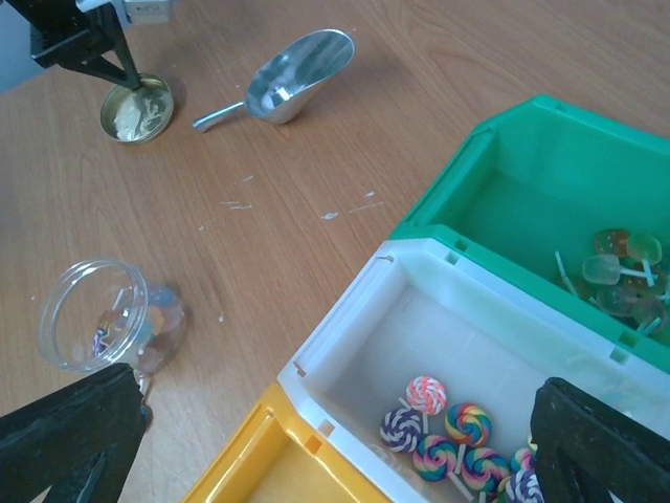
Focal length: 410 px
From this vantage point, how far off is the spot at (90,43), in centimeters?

approximately 36.2 centimeters

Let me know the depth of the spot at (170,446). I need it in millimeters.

approximately 296 millimeters

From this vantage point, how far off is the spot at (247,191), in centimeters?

approximately 38.2 centimeters

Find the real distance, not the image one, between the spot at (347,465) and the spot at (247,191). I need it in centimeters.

approximately 26.0 centimeters

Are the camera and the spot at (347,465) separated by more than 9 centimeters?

yes

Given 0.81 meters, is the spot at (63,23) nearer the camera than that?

yes

